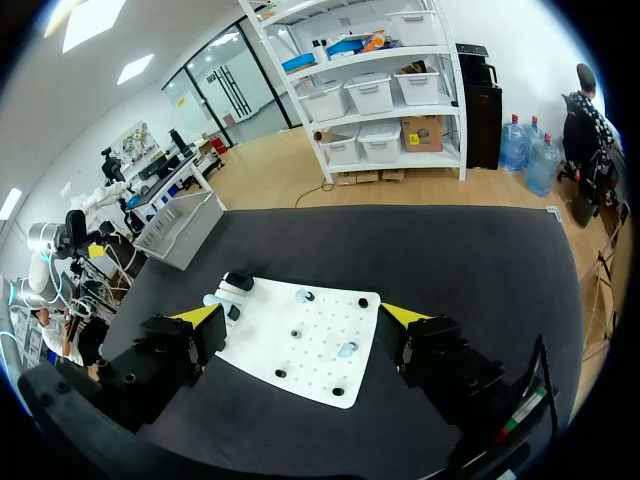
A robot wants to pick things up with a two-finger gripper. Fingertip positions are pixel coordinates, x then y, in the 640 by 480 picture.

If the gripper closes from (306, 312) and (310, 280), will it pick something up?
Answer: No

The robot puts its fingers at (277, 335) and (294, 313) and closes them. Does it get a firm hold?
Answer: No

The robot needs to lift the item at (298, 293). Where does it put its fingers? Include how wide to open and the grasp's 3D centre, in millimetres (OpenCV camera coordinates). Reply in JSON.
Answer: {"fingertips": [[297, 309], [319, 281]], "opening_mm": 54, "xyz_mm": [1, 92, 303]}

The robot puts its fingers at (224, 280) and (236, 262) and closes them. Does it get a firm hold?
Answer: No

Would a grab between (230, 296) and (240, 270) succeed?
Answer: Yes

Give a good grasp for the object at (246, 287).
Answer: [[235, 302], [248, 267]]

